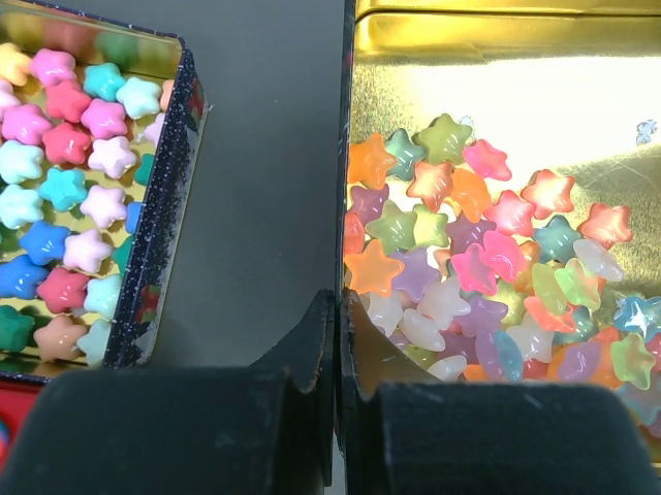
For the spot at x=618, y=219 versus the spot at x=25, y=289, closer to the camera is the spot at x=618, y=219.
The distance from the camera to the spot at x=638, y=116 is 18 centimetres.
The nearer to the camera, of the spot at x=573, y=197 and the spot at x=357, y=341, is the spot at x=357, y=341.
The range from the camera to the spot at x=430, y=140 is 18 centimetres.
The camera is separated from the spot at x=464, y=122 by 18 centimetres.
The vector from the spot at x=25, y=289 to the spot at x=573, y=197 has a length of 27 centimetres.
